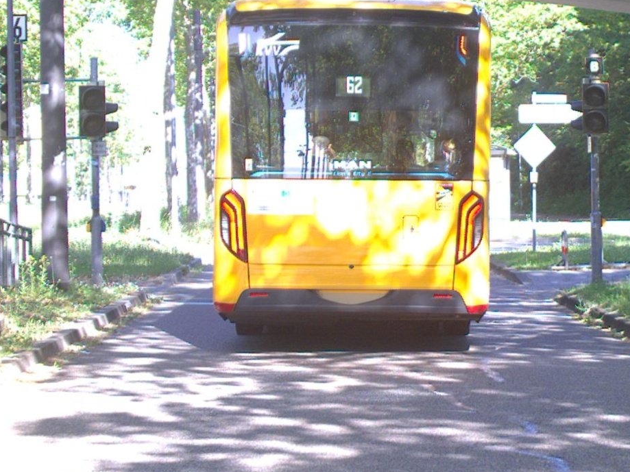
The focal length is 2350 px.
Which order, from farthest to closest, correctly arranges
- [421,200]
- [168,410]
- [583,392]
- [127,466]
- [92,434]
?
[421,200]
[583,392]
[168,410]
[92,434]
[127,466]

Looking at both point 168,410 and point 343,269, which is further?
point 343,269

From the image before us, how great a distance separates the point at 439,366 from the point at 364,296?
1423mm

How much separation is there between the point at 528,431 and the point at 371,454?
5.25 ft

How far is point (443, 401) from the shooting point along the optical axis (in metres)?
16.6

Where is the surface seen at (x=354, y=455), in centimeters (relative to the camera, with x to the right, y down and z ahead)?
(23, 123, 1330)

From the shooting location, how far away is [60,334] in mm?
21322

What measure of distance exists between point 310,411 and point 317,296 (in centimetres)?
497

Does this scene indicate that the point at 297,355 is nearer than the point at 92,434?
No

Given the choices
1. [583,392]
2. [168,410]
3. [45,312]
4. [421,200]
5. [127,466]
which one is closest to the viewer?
[127,466]

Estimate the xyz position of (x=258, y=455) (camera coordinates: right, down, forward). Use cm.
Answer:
(-32, 123, 1322)

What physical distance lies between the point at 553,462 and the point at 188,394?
4.61 metres

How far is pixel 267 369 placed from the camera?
1918 cm

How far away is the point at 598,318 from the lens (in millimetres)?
26480

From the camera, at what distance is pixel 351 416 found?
50.8 ft

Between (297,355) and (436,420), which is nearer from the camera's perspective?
(436,420)

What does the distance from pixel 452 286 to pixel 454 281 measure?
0.17 feet

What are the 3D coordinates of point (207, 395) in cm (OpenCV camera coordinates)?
(-77, 115, 1700)

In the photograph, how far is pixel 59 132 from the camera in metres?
34.6

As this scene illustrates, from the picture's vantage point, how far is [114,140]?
34.3 meters

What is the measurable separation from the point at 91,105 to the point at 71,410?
1394 cm

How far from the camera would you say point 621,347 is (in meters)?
21.7

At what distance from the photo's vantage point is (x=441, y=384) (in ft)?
58.6
